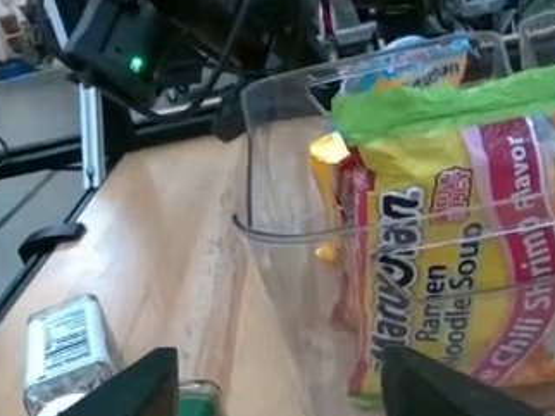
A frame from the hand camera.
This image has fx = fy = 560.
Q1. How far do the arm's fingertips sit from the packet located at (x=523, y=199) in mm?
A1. About 108 mm.

